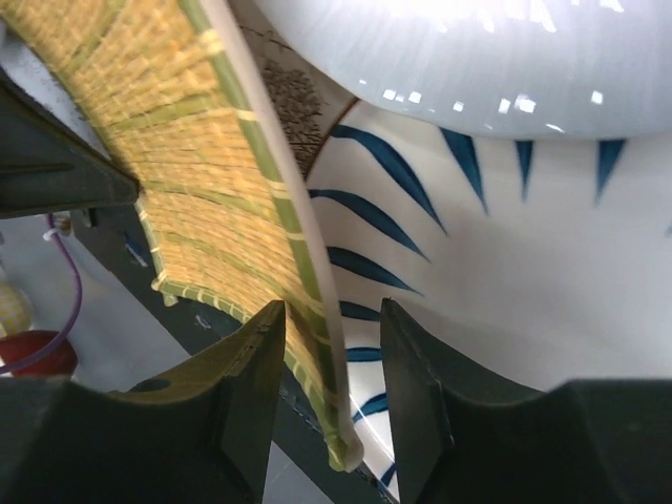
Operator: For this image, determine the depth of the blue-striped plate located at (494, 285). Measure in metres. Just the number.
Robot: 0.131
Operator: Camera-to-glossy white plate located at (473, 54) range? Measure in metres. Just the number.
Robot: 0.084
Operator: What is the direct line distance between the blue-striped plate located at (494, 285) and the glossy white plate located at (473, 54)? Measure in metres. Just the number.
Robot: 0.073
Operator: Depth estimate for point (438, 291), please. Measure in metres. Just the number.
Robot: 0.145
